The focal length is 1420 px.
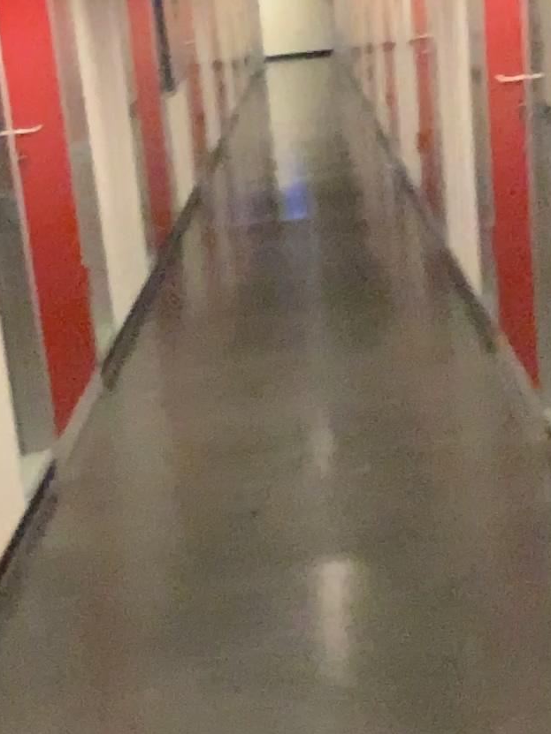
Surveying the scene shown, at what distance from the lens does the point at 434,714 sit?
2763 millimetres

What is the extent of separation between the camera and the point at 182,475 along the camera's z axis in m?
4.23

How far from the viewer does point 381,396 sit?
482 cm

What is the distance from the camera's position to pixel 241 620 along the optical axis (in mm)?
3254

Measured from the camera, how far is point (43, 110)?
15.2ft

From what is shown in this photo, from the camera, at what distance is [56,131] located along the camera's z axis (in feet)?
15.7

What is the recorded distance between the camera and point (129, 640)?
321cm
